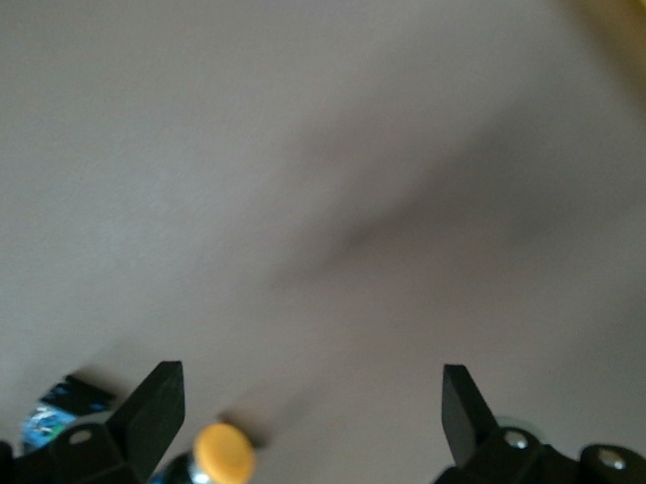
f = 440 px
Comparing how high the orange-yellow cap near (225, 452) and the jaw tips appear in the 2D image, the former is lower.
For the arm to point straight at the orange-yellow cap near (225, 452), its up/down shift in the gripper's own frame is 92 mm down.
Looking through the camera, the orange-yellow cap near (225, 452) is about 257 mm away.
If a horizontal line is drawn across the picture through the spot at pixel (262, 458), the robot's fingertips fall above it.
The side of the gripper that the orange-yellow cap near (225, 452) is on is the left.
